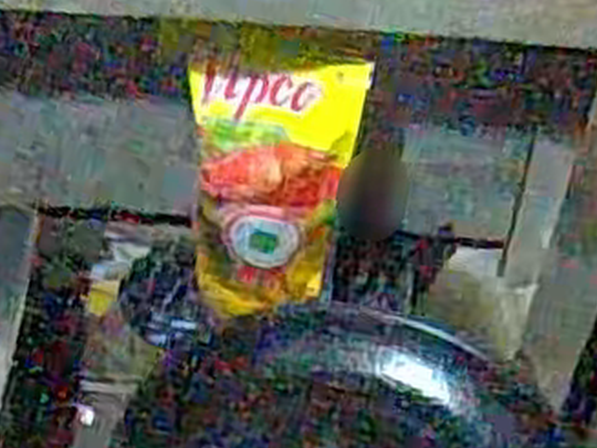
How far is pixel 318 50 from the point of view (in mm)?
631

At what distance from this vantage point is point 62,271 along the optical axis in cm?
74.1

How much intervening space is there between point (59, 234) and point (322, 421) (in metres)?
0.191

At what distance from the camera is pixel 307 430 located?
0.696m

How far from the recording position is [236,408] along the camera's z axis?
0.697m

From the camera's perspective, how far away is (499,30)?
1.952ft

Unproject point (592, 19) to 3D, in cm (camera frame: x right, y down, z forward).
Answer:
(13.3, -9.5, 58.2)

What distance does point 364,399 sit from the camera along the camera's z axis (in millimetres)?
706

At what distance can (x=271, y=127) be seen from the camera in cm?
65.7

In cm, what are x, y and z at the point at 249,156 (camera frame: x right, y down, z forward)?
(-2.7, -3.7, 66.6)

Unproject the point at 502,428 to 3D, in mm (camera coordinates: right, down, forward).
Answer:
(107, 108, 692)

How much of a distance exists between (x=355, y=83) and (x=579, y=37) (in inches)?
4.35

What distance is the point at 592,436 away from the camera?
2.243 feet

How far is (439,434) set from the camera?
69.5 centimetres

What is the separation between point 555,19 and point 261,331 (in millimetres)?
251
